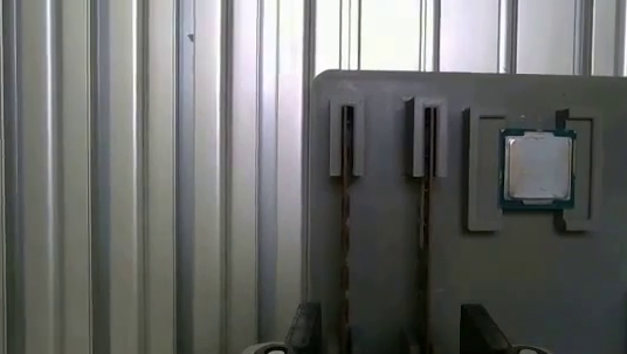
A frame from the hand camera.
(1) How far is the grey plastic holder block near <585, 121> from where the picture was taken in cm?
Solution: 21.5
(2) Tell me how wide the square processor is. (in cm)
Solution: 3.4
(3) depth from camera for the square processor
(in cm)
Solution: 21.2
